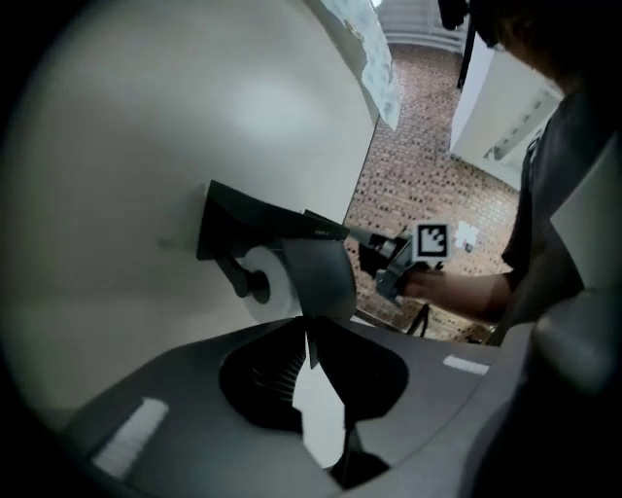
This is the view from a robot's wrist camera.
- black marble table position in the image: Not in the image
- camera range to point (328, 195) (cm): 34.0
